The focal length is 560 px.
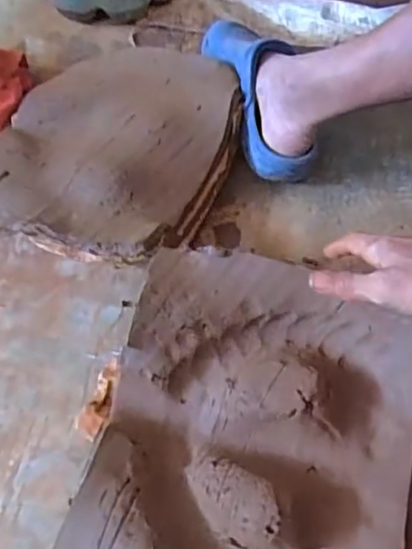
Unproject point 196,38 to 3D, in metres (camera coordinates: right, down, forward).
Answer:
(-0.015, -0.363, 0.840)

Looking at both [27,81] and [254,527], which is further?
[27,81]

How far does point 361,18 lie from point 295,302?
0.541 m

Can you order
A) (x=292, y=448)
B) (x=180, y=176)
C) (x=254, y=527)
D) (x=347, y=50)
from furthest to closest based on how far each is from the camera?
(x=180, y=176)
(x=347, y=50)
(x=292, y=448)
(x=254, y=527)

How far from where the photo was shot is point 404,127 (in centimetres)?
72.0

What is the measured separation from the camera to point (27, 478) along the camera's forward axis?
0.519 m

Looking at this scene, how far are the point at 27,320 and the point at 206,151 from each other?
0.859 feet

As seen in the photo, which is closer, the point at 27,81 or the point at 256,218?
the point at 256,218

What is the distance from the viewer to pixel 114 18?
85.7 centimetres

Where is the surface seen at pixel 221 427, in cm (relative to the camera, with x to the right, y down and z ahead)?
(1.4, 12.7, 48.2)

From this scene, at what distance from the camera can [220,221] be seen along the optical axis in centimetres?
65.8

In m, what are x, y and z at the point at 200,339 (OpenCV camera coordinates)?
(-0.004, 0.057, 0.506)

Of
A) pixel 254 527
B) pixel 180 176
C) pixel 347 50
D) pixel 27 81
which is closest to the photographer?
pixel 254 527

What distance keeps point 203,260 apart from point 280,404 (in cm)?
14.6

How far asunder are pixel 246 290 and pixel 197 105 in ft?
0.869

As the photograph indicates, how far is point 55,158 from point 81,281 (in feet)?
0.480

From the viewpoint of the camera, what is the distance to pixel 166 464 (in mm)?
469

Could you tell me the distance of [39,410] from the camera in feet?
1.806

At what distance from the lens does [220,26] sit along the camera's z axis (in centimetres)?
73.1

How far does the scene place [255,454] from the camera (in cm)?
47.7

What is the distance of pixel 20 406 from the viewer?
55.5cm

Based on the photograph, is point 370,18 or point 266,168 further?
point 370,18

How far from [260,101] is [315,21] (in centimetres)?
26.8
